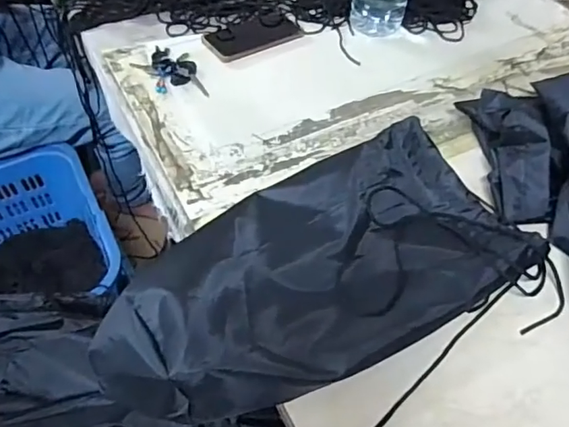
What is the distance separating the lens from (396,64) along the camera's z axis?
800 millimetres

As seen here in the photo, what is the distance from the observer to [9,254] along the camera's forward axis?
1.155 metres

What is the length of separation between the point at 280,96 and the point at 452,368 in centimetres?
43.5

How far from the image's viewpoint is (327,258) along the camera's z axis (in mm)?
527

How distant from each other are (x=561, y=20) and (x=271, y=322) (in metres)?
0.794

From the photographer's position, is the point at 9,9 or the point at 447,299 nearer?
the point at 447,299

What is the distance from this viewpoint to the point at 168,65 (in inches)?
29.89

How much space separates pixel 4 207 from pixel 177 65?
23.83 inches

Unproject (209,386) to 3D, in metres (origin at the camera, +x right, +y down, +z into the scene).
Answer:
(-0.063, 0.146, 0.427)

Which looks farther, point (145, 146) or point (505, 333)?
point (145, 146)

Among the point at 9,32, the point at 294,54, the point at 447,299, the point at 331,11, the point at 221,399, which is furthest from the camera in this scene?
the point at 9,32

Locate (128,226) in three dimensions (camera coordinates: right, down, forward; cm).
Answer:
(-43.0, 3.7, 139.1)

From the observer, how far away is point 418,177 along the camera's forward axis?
60.1 cm

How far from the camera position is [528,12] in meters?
0.916

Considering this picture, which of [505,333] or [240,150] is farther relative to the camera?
[240,150]

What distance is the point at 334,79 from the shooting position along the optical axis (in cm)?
76.9

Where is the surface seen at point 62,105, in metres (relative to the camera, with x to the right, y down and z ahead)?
(-0.440, -0.214, 0.997)

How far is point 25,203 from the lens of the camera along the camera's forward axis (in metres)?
1.116

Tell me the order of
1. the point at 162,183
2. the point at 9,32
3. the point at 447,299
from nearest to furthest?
the point at 447,299, the point at 162,183, the point at 9,32

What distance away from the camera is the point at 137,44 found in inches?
32.29

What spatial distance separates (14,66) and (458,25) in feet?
2.717

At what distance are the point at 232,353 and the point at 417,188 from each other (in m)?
0.308

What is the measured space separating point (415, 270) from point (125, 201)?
2.857 feet
